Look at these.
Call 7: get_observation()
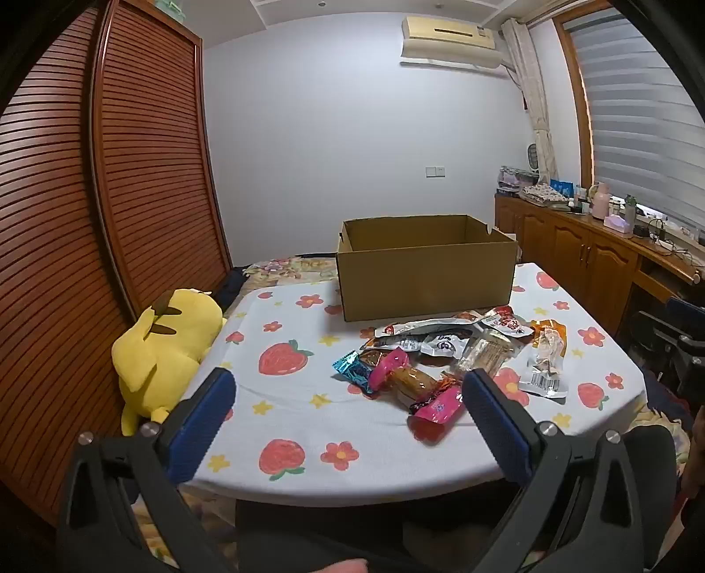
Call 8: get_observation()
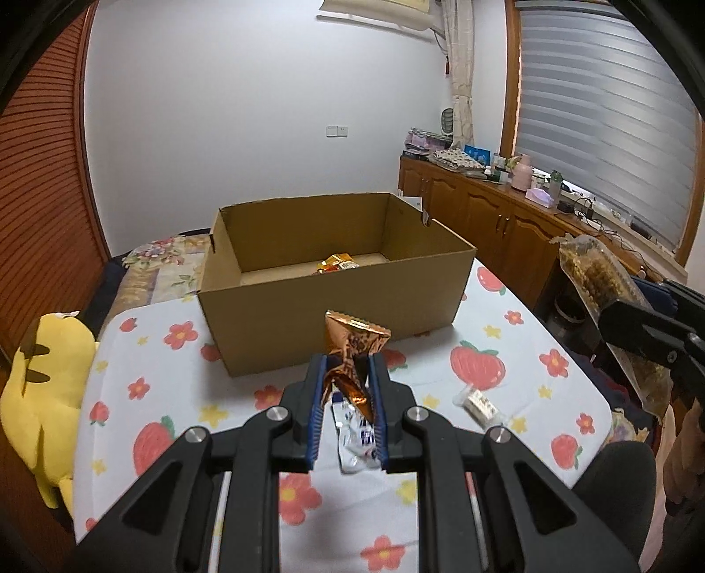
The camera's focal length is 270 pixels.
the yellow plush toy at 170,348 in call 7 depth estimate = 56.0cm.
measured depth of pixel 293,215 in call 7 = 216.8cm.
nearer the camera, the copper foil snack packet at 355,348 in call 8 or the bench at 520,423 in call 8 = The copper foil snack packet.
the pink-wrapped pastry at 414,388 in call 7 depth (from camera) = 27.1cm.
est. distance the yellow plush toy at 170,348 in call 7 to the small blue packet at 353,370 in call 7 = 51.4cm.
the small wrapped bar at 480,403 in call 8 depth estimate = 24.7cm.
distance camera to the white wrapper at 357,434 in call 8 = 22.1cm.
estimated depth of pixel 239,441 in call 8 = 6.4cm.
